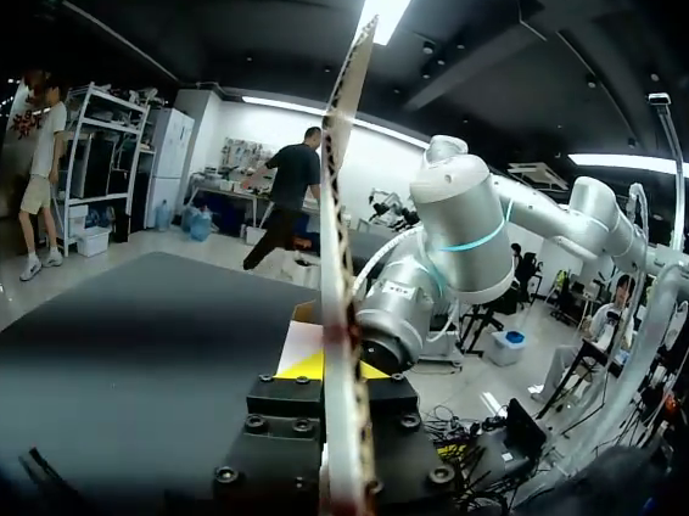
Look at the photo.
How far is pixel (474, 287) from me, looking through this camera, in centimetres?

28.0 cm

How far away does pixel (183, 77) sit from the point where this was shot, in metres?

3.289 m

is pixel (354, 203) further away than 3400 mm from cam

Yes

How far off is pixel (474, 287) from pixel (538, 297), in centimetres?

732.9 cm

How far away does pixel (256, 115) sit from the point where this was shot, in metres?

4.345 m

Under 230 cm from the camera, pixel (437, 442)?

Yes

